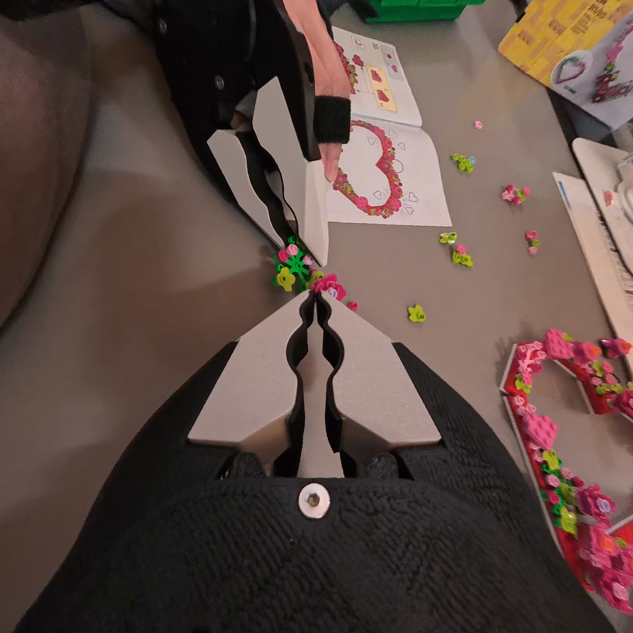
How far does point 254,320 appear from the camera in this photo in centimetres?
17.7

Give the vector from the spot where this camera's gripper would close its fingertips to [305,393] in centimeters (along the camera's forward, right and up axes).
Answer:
(2.0, -0.7, -6.4)

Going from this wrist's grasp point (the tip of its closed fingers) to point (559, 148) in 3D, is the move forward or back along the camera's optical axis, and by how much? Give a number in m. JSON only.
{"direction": "forward", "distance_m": 0.213}

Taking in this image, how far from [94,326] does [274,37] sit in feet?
0.568

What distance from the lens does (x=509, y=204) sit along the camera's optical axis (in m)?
0.297

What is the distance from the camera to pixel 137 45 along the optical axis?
0.699ft

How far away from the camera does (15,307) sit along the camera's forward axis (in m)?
0.142

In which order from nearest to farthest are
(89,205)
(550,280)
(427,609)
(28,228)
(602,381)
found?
(427,609) → (28,228) → (89,205) → (602,381) → (550,280)

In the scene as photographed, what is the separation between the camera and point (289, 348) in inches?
3.74

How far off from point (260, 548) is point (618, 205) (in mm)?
544

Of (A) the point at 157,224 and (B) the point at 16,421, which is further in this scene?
(A) the point at 157,224

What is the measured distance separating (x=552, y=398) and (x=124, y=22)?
47.7cm

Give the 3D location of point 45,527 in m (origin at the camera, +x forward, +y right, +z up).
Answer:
(0.122, -0.124, -0.096)

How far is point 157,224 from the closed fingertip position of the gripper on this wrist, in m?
0.118

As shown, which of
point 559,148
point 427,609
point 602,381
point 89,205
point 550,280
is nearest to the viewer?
point 427,609

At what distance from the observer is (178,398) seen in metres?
0.075

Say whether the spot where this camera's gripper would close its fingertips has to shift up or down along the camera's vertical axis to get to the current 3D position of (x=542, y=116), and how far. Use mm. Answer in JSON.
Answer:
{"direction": "up", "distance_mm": 273}

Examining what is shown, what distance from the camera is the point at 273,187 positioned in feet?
0.646

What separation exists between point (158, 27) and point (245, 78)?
0.059 m

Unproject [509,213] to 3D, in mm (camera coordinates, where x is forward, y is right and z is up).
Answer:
(291, 211, 113)

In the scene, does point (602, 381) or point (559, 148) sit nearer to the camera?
point (602, 381)

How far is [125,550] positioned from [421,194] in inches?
11.78

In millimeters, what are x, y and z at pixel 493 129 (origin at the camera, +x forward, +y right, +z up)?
(332, 221, 234)

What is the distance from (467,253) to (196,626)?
291 millimetres

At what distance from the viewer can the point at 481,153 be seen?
30.9cm

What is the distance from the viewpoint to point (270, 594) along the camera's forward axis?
40mm

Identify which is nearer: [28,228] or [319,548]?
[319,548]
